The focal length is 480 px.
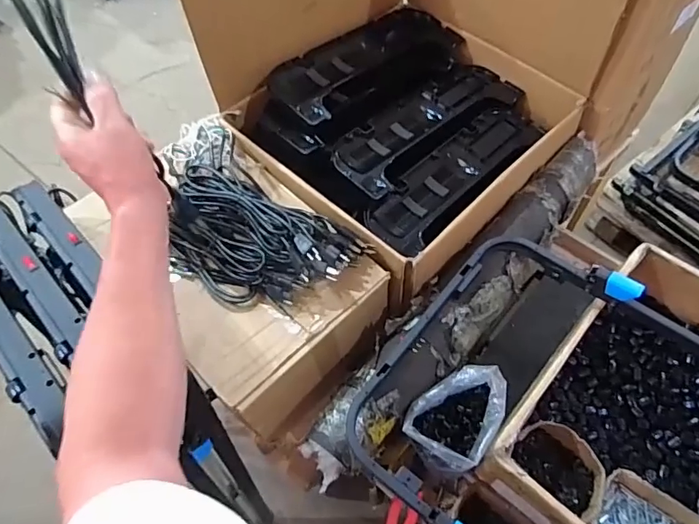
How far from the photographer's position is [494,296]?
836 millimetres

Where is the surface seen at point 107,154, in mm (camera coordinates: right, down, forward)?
(-230, -101, 477)

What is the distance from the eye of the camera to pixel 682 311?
91.0 cm

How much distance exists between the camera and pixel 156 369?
0.440 m

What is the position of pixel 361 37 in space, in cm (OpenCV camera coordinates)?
(3.1, -51.2, 112.0)

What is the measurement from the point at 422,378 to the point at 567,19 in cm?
75.1

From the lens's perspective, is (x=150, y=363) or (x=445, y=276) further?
(x=445, y=276)

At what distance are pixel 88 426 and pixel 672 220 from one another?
190.2cm

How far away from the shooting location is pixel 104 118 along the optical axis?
0.479 meters

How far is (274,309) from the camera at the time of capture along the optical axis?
32.20 inches

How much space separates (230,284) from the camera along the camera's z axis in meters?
0.856

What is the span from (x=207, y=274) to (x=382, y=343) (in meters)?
0.328

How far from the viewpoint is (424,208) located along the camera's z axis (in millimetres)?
955

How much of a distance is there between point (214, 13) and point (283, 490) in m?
1.247

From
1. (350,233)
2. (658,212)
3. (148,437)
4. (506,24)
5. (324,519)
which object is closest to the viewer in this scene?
(148,437)

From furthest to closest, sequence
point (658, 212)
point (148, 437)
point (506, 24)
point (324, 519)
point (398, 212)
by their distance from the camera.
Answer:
point (658, 212), point (324, 519), point (506, 24), point (398, 212), point (148, 437)

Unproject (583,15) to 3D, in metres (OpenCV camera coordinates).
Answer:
(0.447, -0.466, 0.900)

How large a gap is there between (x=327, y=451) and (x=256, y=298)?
0.918ft

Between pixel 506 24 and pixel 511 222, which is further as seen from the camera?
pixel 506 24

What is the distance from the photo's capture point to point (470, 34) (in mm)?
1136

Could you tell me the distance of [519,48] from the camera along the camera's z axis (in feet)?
3.478

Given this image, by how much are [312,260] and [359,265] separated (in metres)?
0.097

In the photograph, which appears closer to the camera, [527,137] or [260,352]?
[260,352]
